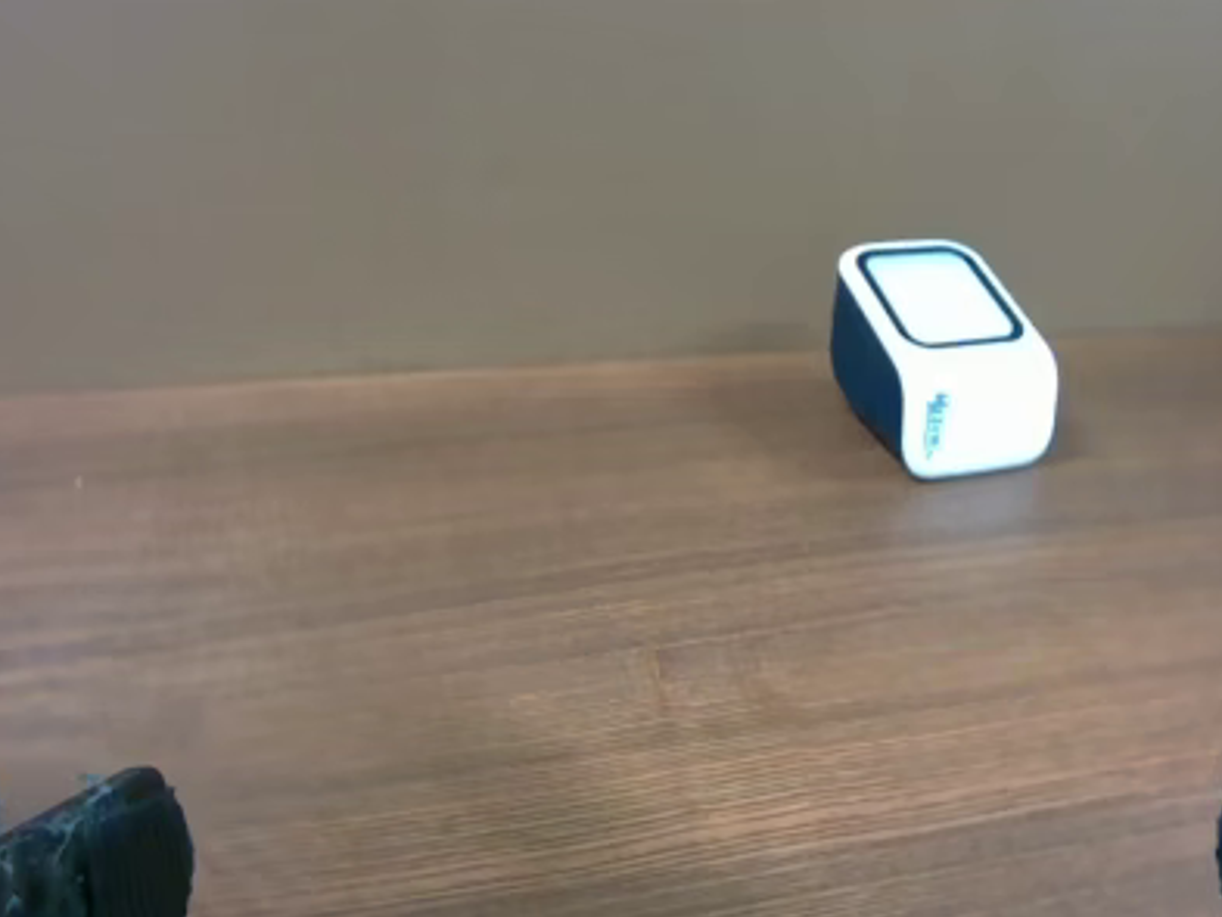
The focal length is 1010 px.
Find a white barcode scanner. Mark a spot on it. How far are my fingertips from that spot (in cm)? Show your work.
Where the fingertips would meet: at (703, 823), depth ≈ 9.5 cm
White barcode scanner: at (946, 380), depth ≈ 49.7 cm
Forward = object depth - fingertip depth = 49.7 - 9.5 = 40.2 cm
Right of the fingertips ≈ 11.5 cm
Down from the fingertips ≈ -7.6 cm
Distance = √(forward² + right² + down²) = √(40.2² + 11.5² + (-7.6)²) = 42.5 cm
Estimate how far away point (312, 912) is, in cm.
28.7
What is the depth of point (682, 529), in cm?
47.3
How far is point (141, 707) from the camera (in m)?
0.356
